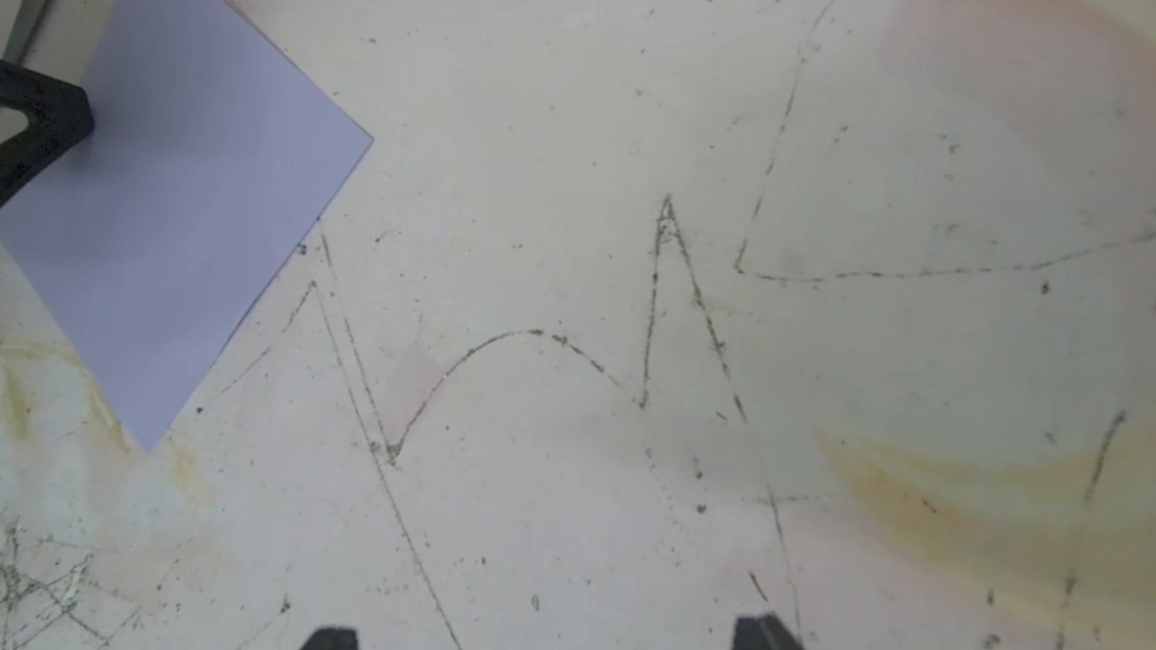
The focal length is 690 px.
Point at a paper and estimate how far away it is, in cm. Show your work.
Pixel: (156, 227)
Edge pixels: (58, 323), (262, 37)
Span in the image = √((262 − 58)² + (323 − 37)²) = 351 px
Physical span ≈ 11.8 cm
Depth = focal length × physical span / span in the image = 690 × 11.8 / 351 = 23.2 cm
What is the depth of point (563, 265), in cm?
18.5
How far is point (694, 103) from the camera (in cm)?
18.1
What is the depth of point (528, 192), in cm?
19.2
